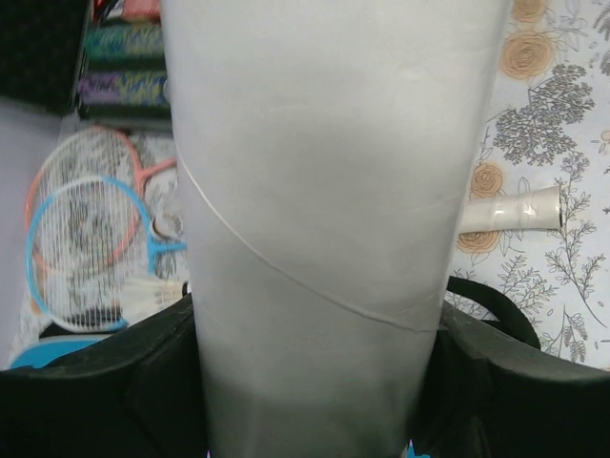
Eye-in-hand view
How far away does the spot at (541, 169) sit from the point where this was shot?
It's 31.1 centimetres away.
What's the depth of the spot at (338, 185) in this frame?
The spot at (338, 185) sits about 6.2 centimetres away.
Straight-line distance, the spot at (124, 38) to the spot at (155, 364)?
It's about 48.2 centimetres.
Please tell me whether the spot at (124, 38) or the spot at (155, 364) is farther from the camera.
The spot at (124, 38) lies farther out.
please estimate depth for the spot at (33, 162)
That's 61.0 centimetres.
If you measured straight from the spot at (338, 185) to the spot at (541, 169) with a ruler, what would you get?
Straight line: 31.0 centimetres.
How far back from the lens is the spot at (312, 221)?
6.4 centimetres, roughly.
